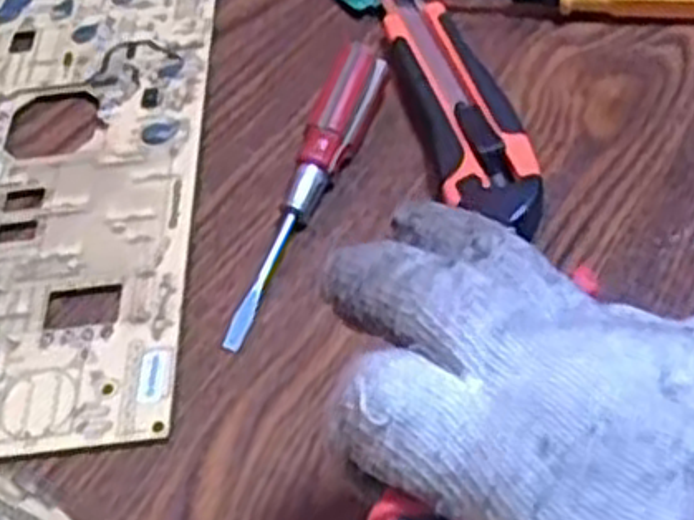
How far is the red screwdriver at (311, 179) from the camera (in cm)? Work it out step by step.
Edge pixels: (377, 43), (223, 350)
Actual size across the view ≈ 13.9 cm
Size in pixels = √((377 - 223)² + (350 - 43)²) = 343 px
Focal length ≈ 1120 px
Distance from the camera = focal length × actual size / size in pixels = 1120 × 13.9 / 343 = 45.4 cm
